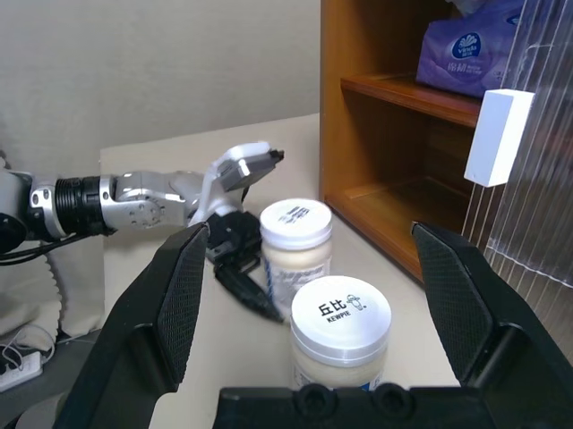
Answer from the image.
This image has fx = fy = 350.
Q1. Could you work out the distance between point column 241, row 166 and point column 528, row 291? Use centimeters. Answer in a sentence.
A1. In the real scene, point column 241, row 166 and point column 528, row 291 are separated by 22.3 cm, point to point.

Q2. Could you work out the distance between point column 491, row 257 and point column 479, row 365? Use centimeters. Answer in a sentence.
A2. In the real scene, point column 491, row 257 and point column 479, row 365 are separated by 21.7 cm, point to point.

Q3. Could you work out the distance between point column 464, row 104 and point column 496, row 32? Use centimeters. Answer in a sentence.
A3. In the real scene, point column 464, row 104 and point column 496, row 32 are separated by 5.6 cm, point to point.

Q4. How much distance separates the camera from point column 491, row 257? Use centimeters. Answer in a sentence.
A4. Point column 491, row 257 appears at a camera distance of 25.7 cm.

